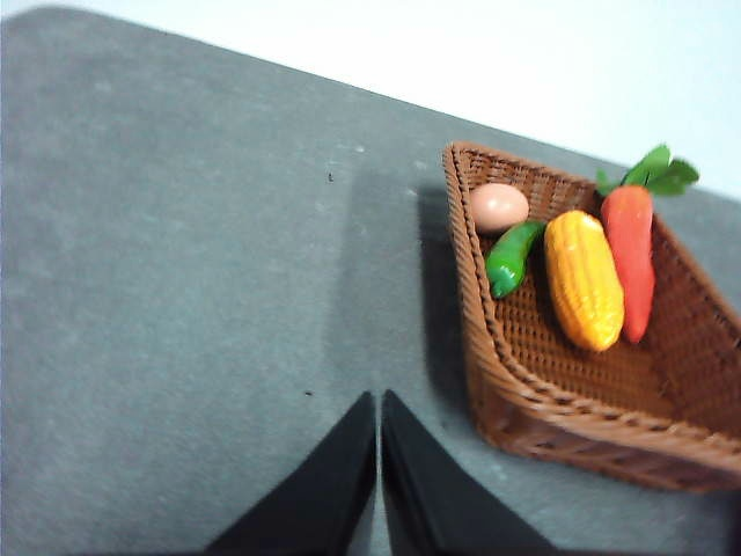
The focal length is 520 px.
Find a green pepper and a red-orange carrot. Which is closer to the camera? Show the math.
Green pepper: pixel (508, 258), depth ≈ 36.0 cm
Red-orange carrot: pixel (630, 261), depth ≈ 40.2 cm
Depths: 36.0 < 40.2
Answer: green pepper
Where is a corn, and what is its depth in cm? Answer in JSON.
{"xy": [584, 278], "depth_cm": 34.7}
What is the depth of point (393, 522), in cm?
10.6
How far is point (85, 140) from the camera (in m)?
0.40
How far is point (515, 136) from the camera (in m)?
0.74
